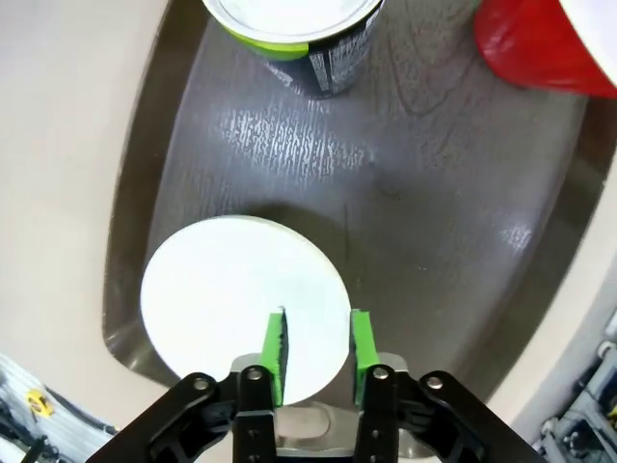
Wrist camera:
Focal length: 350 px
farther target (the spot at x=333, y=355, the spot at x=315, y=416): the spot at x=315, y=416
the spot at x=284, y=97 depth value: 19 centimeters
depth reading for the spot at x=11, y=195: 23 centimeters
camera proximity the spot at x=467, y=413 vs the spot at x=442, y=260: the spot at x=467, y=413
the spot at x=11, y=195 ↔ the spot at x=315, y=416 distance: 32 centimeters
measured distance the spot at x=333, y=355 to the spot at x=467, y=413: 9 centimeters
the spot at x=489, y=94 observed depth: 18 centimeters
